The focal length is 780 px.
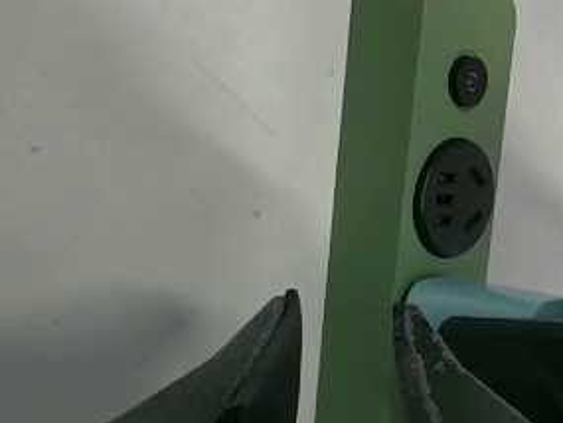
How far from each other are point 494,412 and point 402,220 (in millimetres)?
129

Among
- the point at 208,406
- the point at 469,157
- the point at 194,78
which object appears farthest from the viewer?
the point at 469,157

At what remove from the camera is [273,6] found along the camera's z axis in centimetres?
21.4

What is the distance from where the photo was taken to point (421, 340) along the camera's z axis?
0.385ft

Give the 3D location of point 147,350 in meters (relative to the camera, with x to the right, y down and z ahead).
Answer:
(-0.034, 0.036, 0.205)

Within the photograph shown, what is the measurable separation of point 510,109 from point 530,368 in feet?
0.44

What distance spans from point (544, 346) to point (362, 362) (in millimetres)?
62

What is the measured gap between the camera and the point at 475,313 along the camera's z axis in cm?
20.7

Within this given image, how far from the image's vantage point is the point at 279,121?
0.724 feet

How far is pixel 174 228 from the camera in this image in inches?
8.06

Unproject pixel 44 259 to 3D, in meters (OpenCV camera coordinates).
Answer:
(-0.054, 0.011, 0.184)

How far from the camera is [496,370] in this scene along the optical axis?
19.0 centimetres

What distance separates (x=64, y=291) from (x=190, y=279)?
0.04 meters

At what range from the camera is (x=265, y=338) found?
0.397 feet

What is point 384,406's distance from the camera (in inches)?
8.67

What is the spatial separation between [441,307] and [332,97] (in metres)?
0.07

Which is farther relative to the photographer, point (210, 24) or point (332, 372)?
point (332, 372)

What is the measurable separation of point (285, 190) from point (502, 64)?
0.256 ft

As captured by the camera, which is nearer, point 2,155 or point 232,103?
point 2,155

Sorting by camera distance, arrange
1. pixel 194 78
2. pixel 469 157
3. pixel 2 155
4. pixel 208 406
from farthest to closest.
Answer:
pixel 469 157 → pixel 194 78 → pixel 2 155 → pixel 208 406

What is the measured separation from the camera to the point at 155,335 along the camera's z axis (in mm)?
206

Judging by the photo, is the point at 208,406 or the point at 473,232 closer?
the point at 208,406

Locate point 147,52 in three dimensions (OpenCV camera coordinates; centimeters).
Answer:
(-3.2, -3.8, 19.2)
